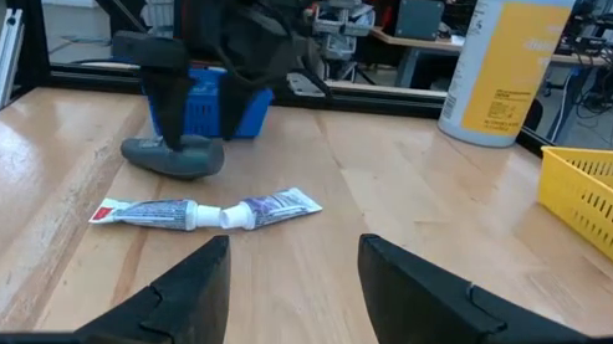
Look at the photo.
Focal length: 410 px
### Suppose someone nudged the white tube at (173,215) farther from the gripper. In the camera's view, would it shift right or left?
left

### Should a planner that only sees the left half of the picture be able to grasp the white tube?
yes

